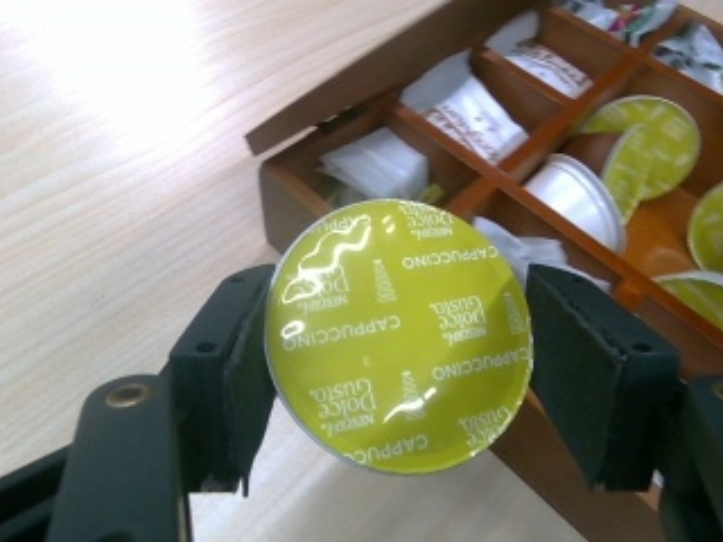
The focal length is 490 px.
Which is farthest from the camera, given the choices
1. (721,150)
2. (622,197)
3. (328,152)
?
(721,150)

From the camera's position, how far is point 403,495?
0.587 ft

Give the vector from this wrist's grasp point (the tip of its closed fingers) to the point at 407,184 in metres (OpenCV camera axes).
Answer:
(0.011, -0.043, 0.085)

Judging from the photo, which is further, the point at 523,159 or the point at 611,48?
the point at 611,48

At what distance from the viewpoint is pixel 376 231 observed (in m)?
0.089

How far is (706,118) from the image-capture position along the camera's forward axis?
243 millimetres

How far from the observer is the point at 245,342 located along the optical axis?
0.077 metres

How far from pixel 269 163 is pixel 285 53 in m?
0.154

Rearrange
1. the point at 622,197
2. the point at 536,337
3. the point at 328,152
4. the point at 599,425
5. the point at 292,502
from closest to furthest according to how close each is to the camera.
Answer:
the point at 599,425
the point at 536,337
the point at 292,502
the point at 328,152
the point at 622,197

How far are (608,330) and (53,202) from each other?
0.799ft

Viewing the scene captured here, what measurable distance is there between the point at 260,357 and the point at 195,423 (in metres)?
0.018

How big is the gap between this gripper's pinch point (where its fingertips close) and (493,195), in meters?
0.098

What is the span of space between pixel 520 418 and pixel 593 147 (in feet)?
0.428

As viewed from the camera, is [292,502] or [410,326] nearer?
[410,326]

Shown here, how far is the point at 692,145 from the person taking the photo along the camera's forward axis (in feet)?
0.761

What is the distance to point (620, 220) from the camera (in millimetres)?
197

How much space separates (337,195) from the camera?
19.4 centimetres

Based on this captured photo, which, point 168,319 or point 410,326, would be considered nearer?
point 410,326

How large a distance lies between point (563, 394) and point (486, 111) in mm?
182

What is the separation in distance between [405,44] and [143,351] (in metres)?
0.167

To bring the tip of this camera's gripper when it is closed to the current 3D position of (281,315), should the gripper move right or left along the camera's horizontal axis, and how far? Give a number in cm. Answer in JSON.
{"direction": "left", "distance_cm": 2.2}

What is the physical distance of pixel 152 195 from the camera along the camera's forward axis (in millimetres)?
237

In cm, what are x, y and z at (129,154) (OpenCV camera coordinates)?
(-11.9, -6.0, 24.9)

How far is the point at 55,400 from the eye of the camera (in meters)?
0.183

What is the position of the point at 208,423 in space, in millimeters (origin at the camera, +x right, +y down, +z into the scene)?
(-22, 22, 70)

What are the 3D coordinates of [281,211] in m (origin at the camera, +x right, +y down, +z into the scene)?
(-0.032, -0.024, 0.196)

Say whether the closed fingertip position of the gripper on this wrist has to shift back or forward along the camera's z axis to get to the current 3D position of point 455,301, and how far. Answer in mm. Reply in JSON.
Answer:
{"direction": "back", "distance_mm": 26}
